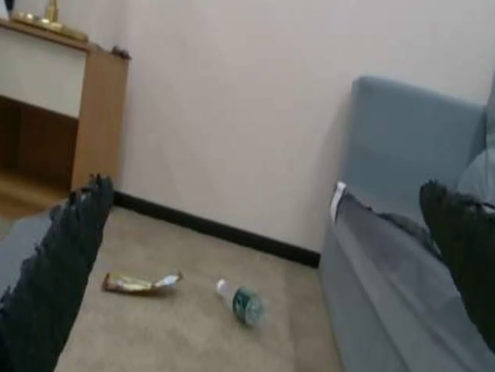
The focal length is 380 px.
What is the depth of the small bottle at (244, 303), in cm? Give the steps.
Real size ≈ 16.1 cm
Edge pixels: (222, 279), (260, 320)
Apparent size = √((260 − 222)² + (320 − 279)²) = 56 px
Distance from the camera = focal length × real size / apparent size = 380 × 16.1 / 56 = 109.3 cm
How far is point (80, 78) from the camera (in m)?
1.119
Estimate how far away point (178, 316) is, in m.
0.967
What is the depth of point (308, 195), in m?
1.527
